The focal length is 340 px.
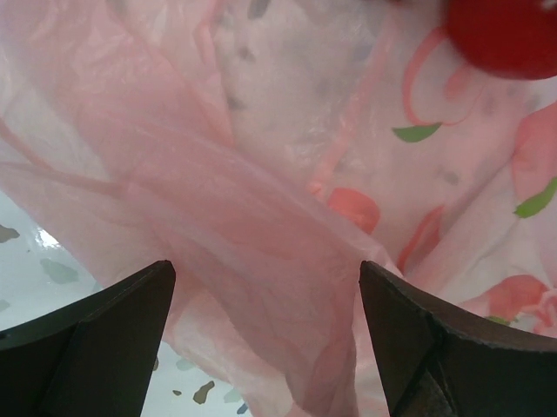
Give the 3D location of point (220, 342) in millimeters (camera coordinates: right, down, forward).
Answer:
(-38, 78, 201)

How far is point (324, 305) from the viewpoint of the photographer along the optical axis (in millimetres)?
205

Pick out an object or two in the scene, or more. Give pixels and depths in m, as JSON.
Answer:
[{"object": "plastic bag", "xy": [260, 244], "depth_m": 0.191}]

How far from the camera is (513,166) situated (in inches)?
9.27

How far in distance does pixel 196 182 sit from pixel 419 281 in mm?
171

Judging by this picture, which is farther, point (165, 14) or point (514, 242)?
point (514, 242)

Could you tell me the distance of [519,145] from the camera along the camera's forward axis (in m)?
0.232

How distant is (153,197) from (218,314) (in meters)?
0.078

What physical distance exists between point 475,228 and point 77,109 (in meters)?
0.256

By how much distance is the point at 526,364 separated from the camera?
0.048 m

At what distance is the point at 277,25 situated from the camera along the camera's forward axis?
0.548 ft

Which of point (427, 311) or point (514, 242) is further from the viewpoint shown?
point (514, 242)

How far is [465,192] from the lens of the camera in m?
0.231

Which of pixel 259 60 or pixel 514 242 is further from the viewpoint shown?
pixel 514 242

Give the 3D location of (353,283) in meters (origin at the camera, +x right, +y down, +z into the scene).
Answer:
(0.042, 0.044, 0.206)

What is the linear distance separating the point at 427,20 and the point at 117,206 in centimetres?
19.4

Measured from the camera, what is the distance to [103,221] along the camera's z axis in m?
0.170

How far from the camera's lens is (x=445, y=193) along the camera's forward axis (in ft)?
0.745
